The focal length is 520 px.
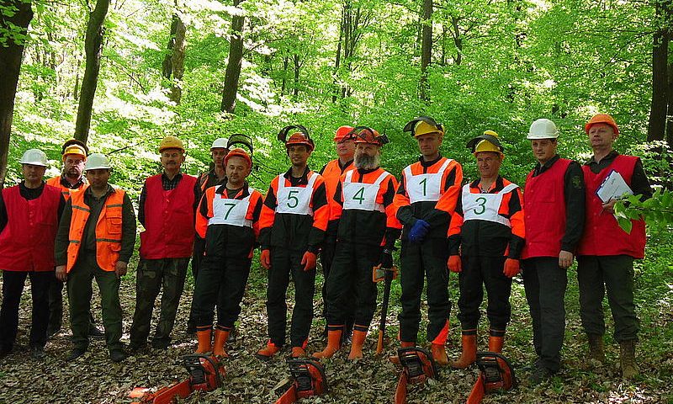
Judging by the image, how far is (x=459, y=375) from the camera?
500cm

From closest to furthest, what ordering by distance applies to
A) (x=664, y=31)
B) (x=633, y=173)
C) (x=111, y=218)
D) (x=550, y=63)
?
1. (x=633, y=173)
2. (x=111, y=218)
3. (x=664, y=31)
4. (x=550, y=63)

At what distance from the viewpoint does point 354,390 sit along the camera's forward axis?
16.0 ft

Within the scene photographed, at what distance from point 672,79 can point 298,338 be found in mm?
11373

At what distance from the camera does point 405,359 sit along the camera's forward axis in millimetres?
4805

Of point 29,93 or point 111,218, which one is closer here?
point 111,218

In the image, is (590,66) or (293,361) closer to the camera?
(293,361)

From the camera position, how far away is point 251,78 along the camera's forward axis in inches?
547

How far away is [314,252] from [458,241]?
155 cm

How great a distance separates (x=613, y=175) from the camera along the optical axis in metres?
4.62

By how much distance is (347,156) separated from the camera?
6445 millimetres

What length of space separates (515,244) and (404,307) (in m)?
1.32

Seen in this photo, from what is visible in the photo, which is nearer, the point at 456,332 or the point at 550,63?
the point at 456,332

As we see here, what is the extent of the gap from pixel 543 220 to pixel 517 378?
1.47m

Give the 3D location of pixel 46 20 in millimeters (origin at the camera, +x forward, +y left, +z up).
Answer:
(9023, 4988, 3120)

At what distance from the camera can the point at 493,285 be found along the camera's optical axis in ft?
16.6

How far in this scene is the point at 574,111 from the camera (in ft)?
43.7

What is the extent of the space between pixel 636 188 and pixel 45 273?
22.1ft

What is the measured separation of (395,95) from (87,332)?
440 inches

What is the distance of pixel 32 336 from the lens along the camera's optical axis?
6.59 meters

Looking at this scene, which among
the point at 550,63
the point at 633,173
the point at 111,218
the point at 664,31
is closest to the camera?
the point at 633,173

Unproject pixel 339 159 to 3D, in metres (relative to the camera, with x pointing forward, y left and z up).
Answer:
(6.51, -0.04, 0.53)

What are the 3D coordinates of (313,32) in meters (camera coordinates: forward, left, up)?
(20.39, 0.90, 6.59)
